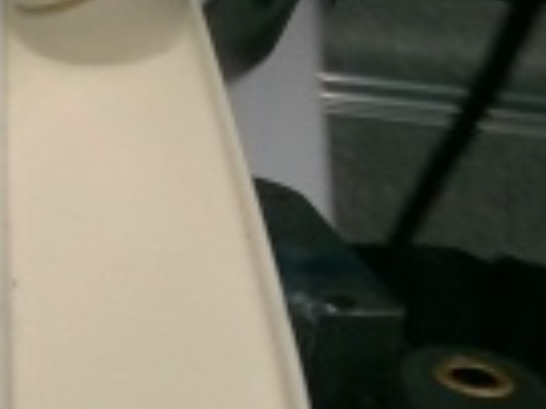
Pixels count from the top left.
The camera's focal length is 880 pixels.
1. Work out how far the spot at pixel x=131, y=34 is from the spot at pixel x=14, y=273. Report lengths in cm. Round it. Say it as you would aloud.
Four centimetres.
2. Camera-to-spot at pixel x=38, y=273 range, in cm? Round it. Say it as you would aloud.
Eight centimetres.
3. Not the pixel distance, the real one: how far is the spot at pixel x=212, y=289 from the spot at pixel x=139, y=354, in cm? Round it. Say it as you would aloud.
One centimetre.
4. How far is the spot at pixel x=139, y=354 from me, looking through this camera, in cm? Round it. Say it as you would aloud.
Eight centimetres.
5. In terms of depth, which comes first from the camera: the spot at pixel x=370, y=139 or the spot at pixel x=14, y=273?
The spot at pixel x=14, y=273.
